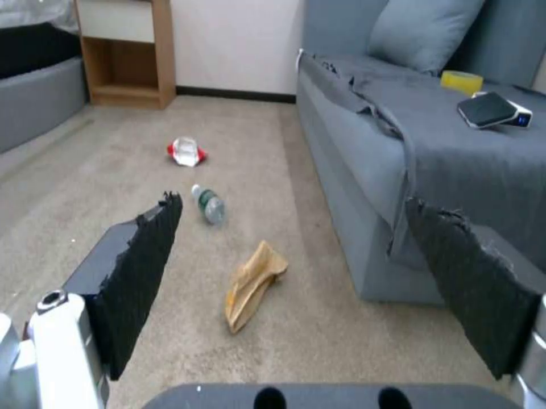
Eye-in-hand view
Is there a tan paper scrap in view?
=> Yes
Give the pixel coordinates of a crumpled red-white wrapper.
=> x=185, y=151
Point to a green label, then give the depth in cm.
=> x=209, y=204, 80 centimetres
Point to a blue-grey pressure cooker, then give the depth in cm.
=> I can't see the blue-grey pressure cooker here.
